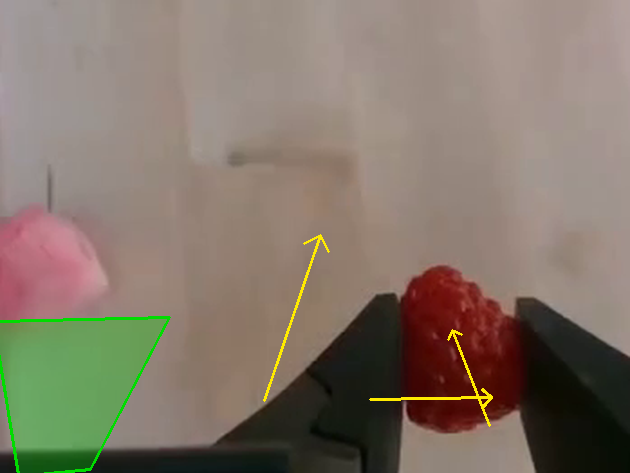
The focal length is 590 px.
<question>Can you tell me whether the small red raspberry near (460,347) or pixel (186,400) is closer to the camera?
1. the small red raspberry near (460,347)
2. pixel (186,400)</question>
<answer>1</answer>
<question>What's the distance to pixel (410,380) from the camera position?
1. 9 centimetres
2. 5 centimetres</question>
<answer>1</answer>
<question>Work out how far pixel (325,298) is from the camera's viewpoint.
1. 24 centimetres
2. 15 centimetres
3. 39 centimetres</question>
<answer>2</answer>
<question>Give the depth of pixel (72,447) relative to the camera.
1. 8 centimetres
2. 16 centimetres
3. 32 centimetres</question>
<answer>2</answer>
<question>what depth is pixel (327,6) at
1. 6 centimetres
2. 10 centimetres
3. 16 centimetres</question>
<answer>3</answer>
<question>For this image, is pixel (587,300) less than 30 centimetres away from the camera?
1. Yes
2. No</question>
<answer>1</answer>
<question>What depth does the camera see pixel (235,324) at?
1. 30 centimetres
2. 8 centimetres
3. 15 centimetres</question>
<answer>3</answer>
